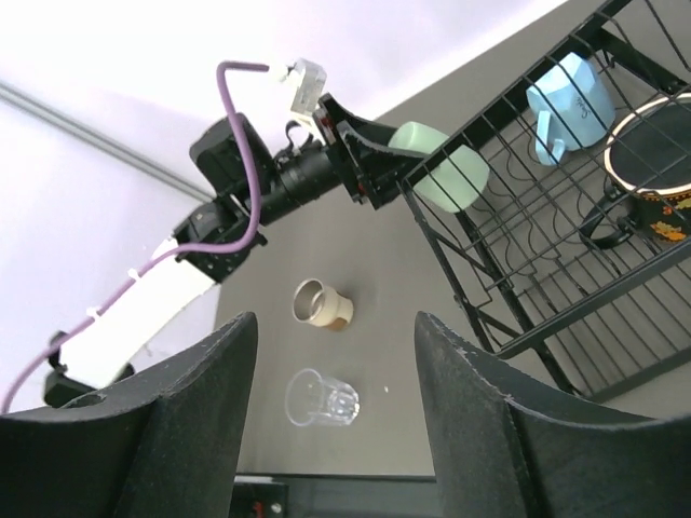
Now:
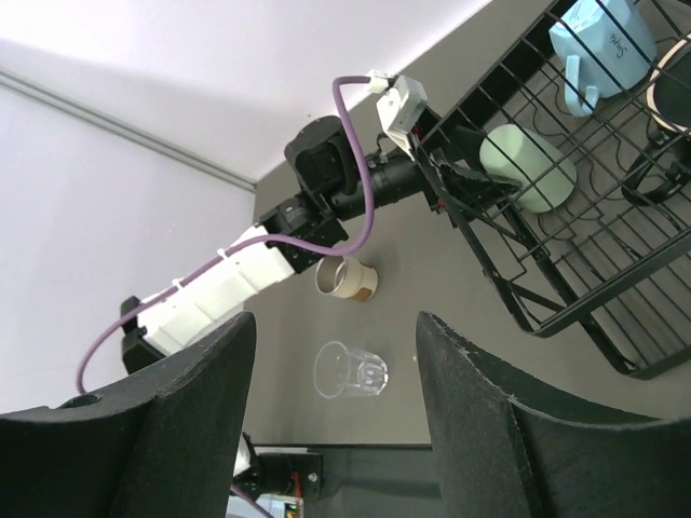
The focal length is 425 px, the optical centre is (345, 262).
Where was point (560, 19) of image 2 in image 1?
[534, 84]
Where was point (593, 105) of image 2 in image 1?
[558, 158]
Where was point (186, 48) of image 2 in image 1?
[180, 74]
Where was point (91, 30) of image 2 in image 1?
[87, 49]
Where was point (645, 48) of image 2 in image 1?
[603, 114]
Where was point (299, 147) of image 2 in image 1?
moved
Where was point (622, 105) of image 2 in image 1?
[584, 160]
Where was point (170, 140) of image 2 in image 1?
[153, 160]
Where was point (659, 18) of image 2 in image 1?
[614, 90]
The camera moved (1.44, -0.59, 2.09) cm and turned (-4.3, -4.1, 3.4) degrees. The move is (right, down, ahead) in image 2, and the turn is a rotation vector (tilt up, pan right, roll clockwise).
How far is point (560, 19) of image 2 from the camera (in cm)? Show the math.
Match in image 1: (534, 84)
Lens distortion: small
Corrected for the turn = (534, 84) rotated by (4.3, 4.1, -3.4) degrees = (567, 25)
Disparity in x = 567 - 560 = 7 px, too small to triangulate
Depth by eye ≈ 42.9 cm
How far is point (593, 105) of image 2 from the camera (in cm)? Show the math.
Match in image 1: (558, 158)
Lens distortion: small
Corrected for the turn = (558, 158) rotated by (4.3, 4.1, -3.4) degrees = (595, 104)
Disparity in x = 595 - 593 = 2 px, too small to triangulate
Depth by eye ≈ 48.6 cm
